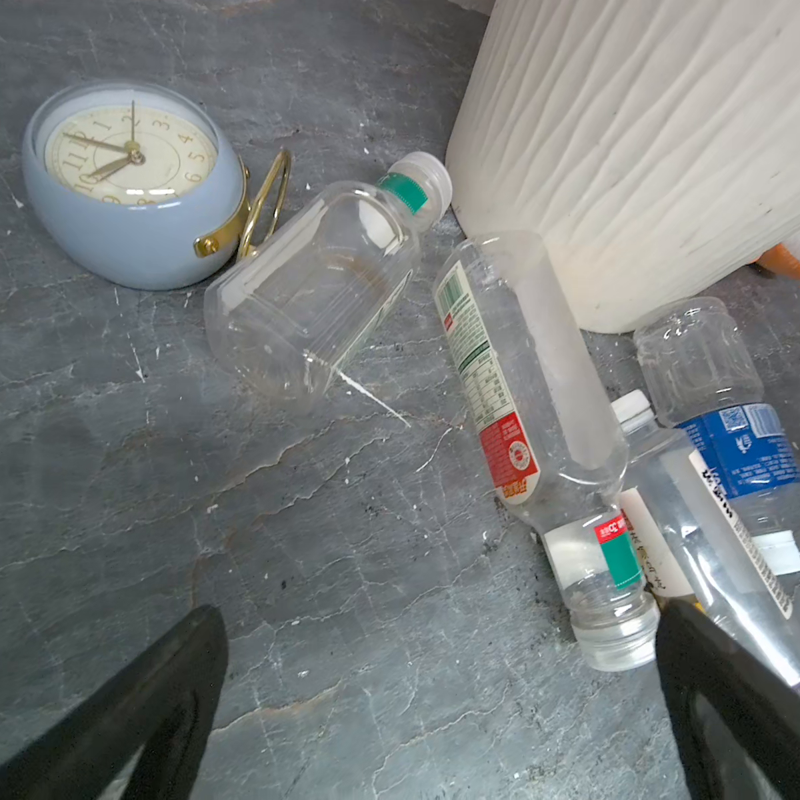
### How far above or below the gripper's pointing line does the white-labelled bottle seen at x=295, y=307 sit in the in-hand camera in cm? Roughly is fine.
In the gripper's frame, the white-labelled bottle seen at x=295, y=307 sits relative to its pointing line, up or down, at 3 cm up.

### sideways move needed to align with the white-labelled bottle seen at x=295, y=307 in cm? Roughly is fine.
The off-center distance of the white-labelled bottle seen at x=295, y=307 from the gripper centerline is 6 cm to the left.

### Does the TCP fall short of the white-labelled bottle seen at x=295, y=307 after 20 cm along its heading?
No.

